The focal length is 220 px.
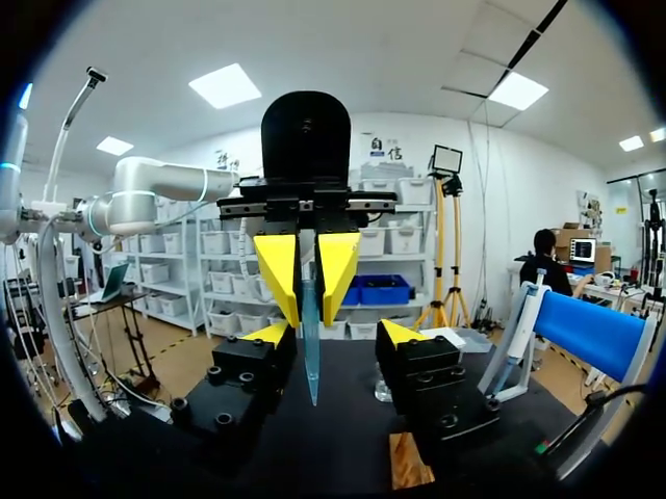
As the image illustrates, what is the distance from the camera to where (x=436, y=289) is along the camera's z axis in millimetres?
1668

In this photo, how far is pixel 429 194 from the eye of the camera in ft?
5.805

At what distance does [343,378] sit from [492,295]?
101.03 inches

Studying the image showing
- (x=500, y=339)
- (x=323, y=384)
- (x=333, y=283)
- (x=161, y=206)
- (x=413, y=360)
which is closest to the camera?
(x=413, y=360)

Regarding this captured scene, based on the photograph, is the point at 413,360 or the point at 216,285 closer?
the point at 413,360

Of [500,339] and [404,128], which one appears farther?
[404,128]

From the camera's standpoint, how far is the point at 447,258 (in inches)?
86.46

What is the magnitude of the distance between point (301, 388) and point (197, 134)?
135.09 inches

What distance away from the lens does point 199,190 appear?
50.1 cm

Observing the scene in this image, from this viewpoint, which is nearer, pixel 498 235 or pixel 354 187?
pixel 354 187

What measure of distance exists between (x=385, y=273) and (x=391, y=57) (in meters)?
2.177

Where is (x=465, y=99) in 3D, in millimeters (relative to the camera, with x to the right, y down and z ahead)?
(1442, -1616, 1759)

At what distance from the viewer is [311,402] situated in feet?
1.265

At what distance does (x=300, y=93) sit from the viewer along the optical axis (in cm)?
12.9

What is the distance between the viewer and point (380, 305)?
5.838ft

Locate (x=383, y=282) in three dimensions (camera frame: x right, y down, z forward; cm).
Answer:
(45.1, 38.5, 209.9)

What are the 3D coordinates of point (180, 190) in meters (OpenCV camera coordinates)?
(-0.406, -0.135, 0.451)

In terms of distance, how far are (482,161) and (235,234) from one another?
2.984 metres

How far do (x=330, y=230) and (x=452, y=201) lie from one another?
2.442 metres

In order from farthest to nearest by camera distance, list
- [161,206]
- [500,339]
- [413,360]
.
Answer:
1. [161,206]
2. [500,339]
3. [413,360]

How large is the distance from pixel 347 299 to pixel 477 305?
167.9 centimetres

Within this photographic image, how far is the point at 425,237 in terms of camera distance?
6.613ft

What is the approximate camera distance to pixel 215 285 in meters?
2.069
